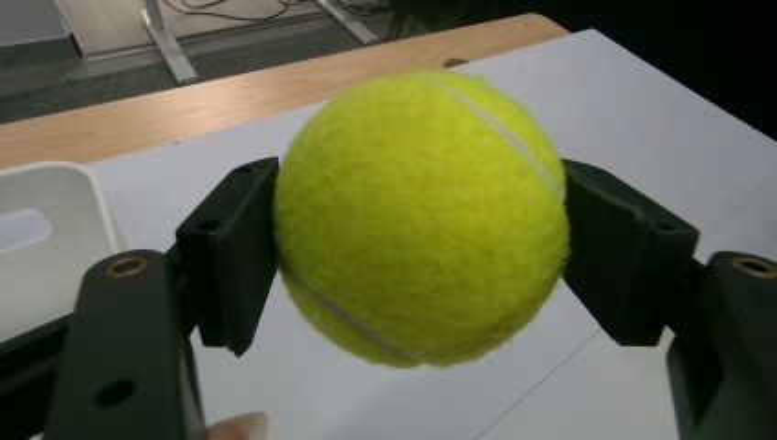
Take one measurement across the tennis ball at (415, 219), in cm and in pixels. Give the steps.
Physical span ~ 6.7 cm
Opposite edges: (273, 219), (565, 219)
Span in pixels = 565 - 273 = 292 px
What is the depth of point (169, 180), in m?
0.301
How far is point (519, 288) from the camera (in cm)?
8.1
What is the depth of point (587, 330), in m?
0.275
